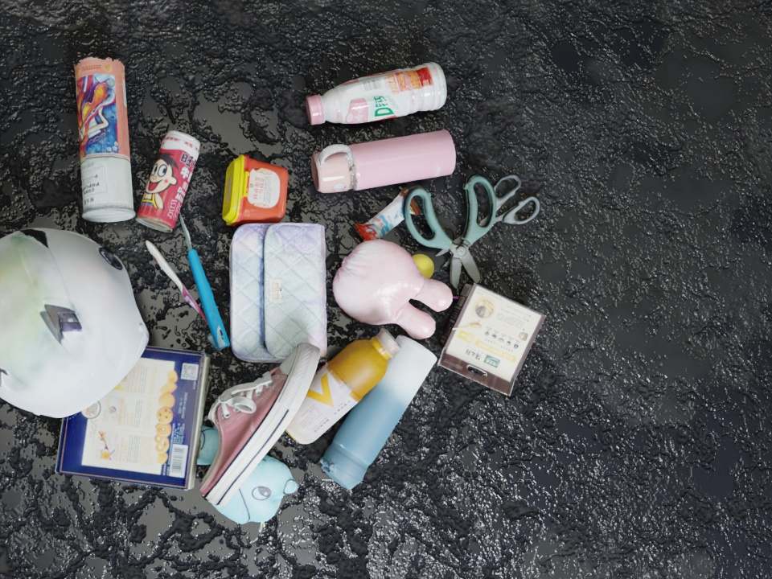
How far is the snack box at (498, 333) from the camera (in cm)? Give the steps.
Edges: (506, 297), (469, 379)
Physical size ≈ 12.7 cm
Size in the image = √((506 − 469)² + (379 − 297)²) = 90 px
Focal length ≈ 740 px
Depth = focal length × physical size / size in the image = 740 × 12.7 / 90 = 104.4 cm
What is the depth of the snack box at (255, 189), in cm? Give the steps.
Edges: (244, 154), (244, 223)
Physical size ≈ 9.6 cm
Size in the image = 223 − 154 = 69 px
Depth = focal length × physical size / size in the image = 740 × 9.6 / 69 = 103.0 cm
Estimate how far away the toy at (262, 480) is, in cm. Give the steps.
Edges: (200, 438), (298, 488)
Physical size ≈ 14.9 cm
Size in the image = √((298 − 200)² + (488 − 438)²) = 110 px
Depth = focal length × physical size / size in the image = 740 × 14.9 / 110 = 100.2 cm
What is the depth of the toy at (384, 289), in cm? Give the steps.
Edges: (338, 268), (436, 328)
Physical size ≈ 15.9 cm
Size in the image = √((436 − 338)² + (328 − 268)²) = 115 px
Depth = focal length × physical size / size in the image = 740 × 15.9 / 115 = 102.3 cm
